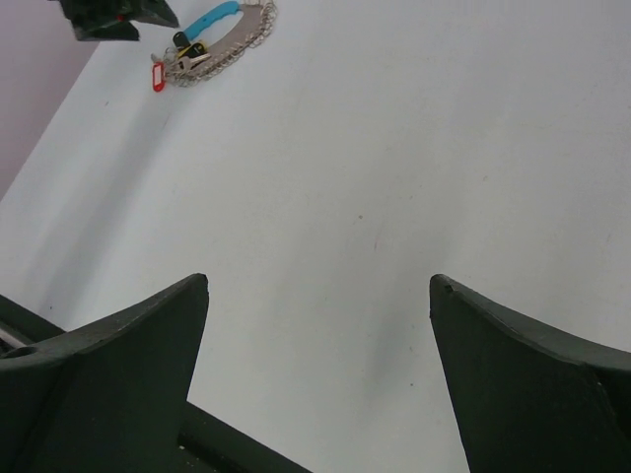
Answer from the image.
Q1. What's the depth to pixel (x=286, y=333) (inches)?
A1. Approximately 15.7 in.

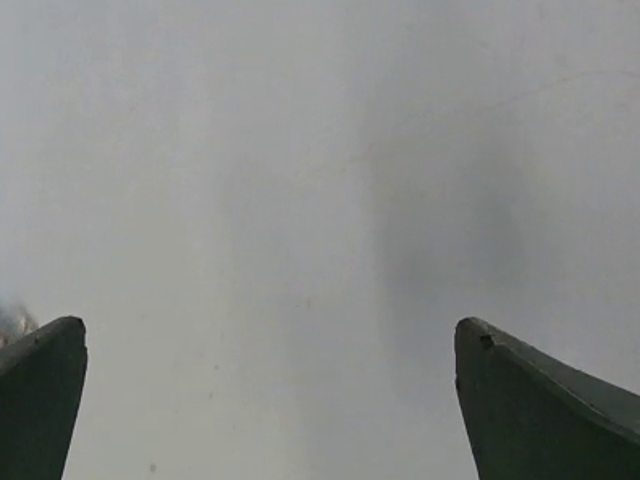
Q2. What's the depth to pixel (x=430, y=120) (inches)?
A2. Approximately 12.4 in.

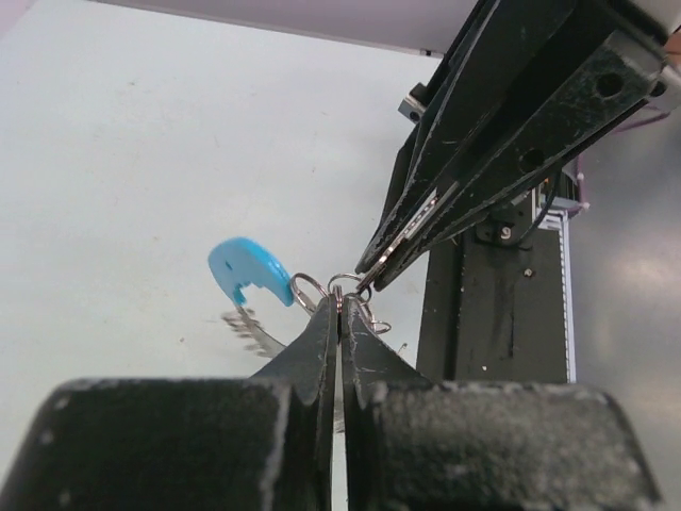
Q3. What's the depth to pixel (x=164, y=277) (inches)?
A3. Approximately 18.7 in.

